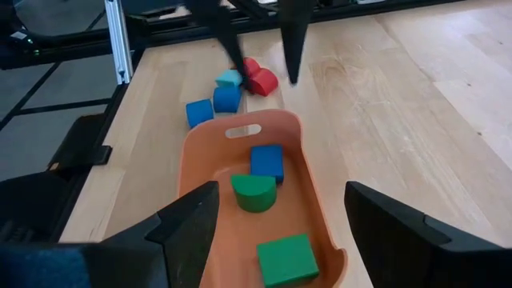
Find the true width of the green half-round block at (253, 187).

3.5 centimeters, roughly.

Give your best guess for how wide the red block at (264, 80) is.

Somewhere near 3.6 centimeters.

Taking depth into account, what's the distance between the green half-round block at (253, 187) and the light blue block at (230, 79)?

Somewhere around 17.6 centimeters.

